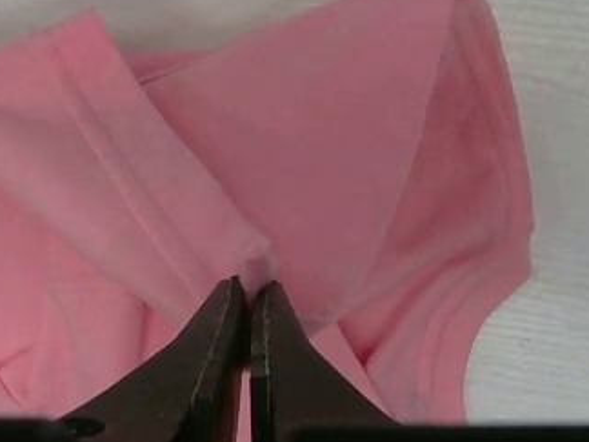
### Is point (362,417) less than 0.047m from the camera?
nope

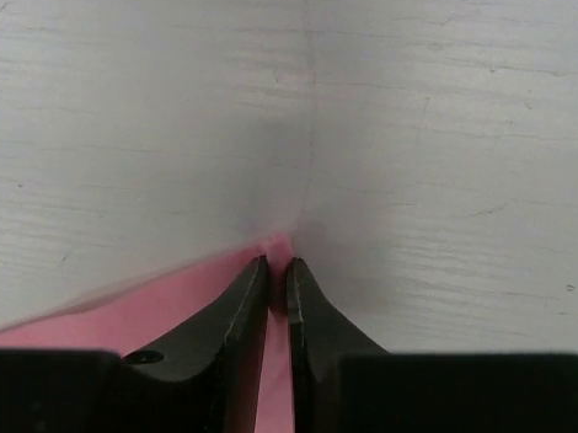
### Is point (46,133) less than 0.24m from the camera?
yep

